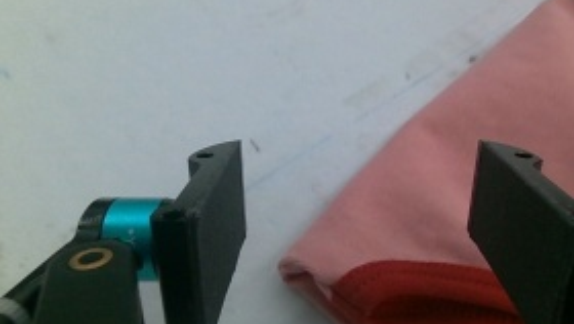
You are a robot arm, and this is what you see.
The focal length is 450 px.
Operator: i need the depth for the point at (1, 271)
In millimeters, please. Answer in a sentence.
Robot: That's 128 mm.
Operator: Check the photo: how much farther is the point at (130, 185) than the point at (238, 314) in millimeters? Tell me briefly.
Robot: Around 21 mm deeper.
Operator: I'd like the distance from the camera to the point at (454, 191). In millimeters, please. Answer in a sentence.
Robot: It's roughly 117 mm from the lens.
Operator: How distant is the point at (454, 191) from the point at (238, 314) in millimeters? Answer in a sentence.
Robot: I'd say 67 mm.
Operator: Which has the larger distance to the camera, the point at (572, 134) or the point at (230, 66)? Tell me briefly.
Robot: Looks like the point at (230, 66).
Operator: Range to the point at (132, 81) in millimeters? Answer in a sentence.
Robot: The camera is 165 mm from the point at (132, 81).
